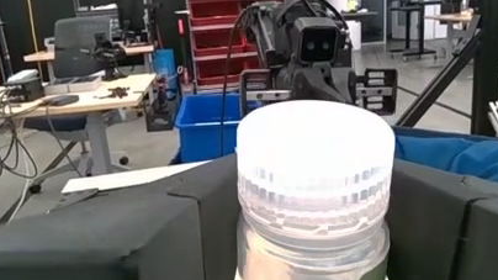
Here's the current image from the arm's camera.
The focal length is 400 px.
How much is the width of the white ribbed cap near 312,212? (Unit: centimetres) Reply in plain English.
Just about 3.2 cm.
